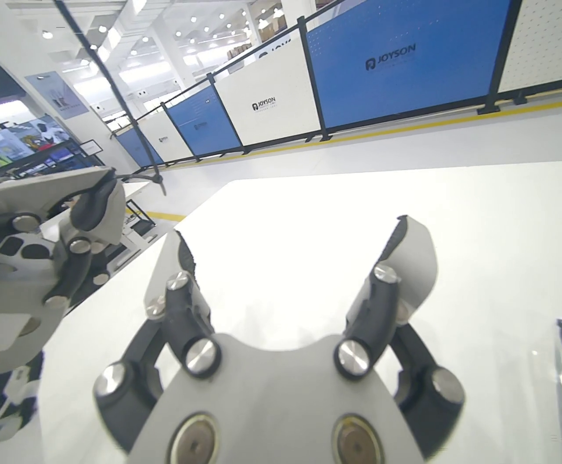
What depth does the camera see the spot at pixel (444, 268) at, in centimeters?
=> roughly 22.6 cm
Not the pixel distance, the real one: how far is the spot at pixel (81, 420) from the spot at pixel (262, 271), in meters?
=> roughly 0.276 m
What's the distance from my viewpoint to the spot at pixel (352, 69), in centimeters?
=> roughly 187.6 cm
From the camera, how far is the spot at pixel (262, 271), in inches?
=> roughly 12.5 in
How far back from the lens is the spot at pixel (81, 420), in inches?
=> roughly 8.9 in
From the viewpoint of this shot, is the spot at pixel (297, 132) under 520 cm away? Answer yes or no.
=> yes
